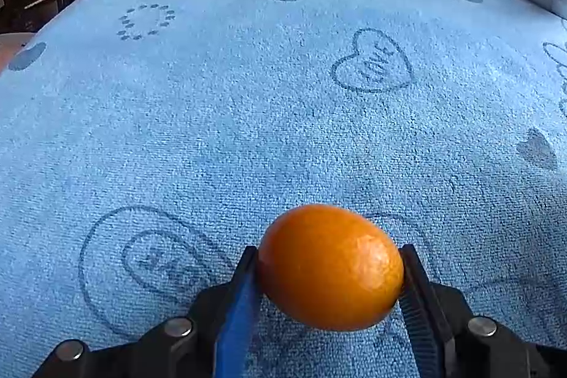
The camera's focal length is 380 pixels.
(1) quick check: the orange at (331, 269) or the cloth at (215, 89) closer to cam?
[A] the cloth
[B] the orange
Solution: B
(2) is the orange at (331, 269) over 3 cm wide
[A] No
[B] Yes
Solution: B
